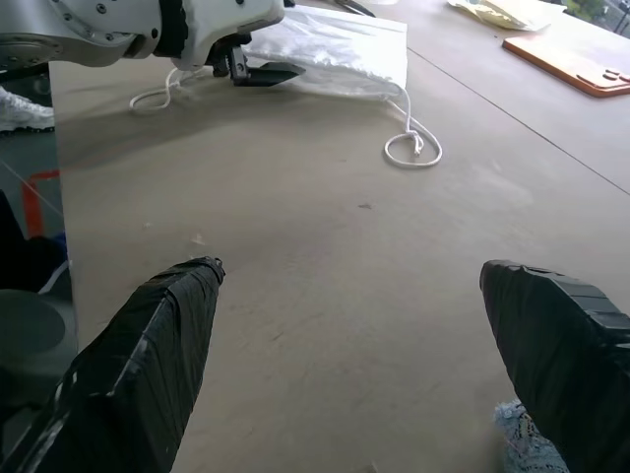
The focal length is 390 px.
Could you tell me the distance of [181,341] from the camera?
2.95 inches

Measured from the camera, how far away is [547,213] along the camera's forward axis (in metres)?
0.271

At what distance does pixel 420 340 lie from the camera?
0.191 m

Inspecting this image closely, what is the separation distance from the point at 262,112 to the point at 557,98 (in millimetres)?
317

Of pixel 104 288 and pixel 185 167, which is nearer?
pixel 104 288

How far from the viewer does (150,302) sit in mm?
72

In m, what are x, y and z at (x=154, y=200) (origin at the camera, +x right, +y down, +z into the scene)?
(-0.100, -0.023, 0.248)

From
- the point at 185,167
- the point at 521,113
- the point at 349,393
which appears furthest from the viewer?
the point at 521,113

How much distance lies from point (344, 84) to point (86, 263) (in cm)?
26.6

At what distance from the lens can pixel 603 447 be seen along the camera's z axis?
60 mm

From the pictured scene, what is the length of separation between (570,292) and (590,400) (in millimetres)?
19

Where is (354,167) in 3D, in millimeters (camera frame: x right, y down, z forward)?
(33, -52, 290)

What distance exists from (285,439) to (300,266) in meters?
0.092

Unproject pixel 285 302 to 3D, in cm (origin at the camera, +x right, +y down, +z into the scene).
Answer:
(-1.3, 3.4, 20.2)

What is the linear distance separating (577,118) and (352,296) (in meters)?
0.331

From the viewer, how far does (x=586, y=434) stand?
63 millimetres

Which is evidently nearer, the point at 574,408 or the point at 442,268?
the point at 574,408

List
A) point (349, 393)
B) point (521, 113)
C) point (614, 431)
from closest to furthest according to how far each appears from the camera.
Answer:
point (614, 431) < point (349, 393) < point (521, 113)

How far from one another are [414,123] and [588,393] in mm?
309

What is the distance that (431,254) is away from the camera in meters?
0.235

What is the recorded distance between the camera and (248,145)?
0.977ft

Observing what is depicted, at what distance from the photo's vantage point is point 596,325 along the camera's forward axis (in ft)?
0.209

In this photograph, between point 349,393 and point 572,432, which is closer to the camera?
point 572,432
